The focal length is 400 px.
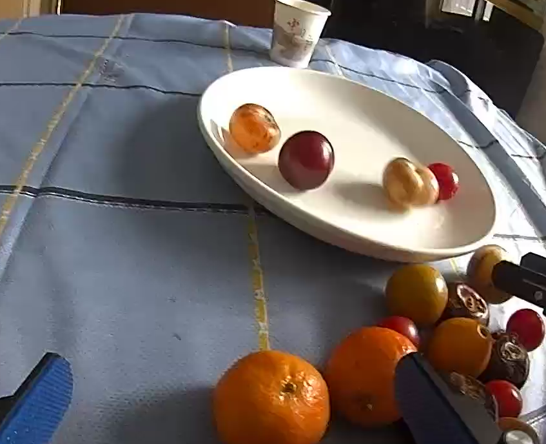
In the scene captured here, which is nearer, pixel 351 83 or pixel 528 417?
pixel 528 417

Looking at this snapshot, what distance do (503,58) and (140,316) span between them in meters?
1.698

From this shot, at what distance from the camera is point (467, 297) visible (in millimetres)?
230

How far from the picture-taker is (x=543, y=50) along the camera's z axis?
52.91 inches

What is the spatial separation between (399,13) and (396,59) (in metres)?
0.729

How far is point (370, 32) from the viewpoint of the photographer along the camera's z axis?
1222 millimetres

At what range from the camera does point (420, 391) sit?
0.093m

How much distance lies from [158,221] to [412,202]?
0.182 metres

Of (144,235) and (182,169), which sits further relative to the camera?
(182,169)

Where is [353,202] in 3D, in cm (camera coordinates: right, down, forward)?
(6.0, -1.5, 29.0)

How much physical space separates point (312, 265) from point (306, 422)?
0.119 m

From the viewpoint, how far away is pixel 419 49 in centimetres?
128.0

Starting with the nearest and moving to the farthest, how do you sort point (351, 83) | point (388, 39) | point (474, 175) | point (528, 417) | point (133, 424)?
point (133, 424), point (528, 417), point (474, 175), point (351, 83), point (388, 39)

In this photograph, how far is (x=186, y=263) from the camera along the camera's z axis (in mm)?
219

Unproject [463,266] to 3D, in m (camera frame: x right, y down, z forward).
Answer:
(0.150, 0.032, 0.285)

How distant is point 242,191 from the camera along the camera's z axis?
0.908 ft

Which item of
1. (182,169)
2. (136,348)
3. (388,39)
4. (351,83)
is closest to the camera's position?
(136,348)

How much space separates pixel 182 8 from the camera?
1.136m

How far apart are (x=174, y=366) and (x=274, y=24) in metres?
0.449

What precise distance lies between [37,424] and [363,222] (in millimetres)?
238

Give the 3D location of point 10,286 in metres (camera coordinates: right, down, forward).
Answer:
(-0.139, 0.033, 0.176)

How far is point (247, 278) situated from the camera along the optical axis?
0.223 metres

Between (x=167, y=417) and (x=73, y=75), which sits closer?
(x=167, y=417)
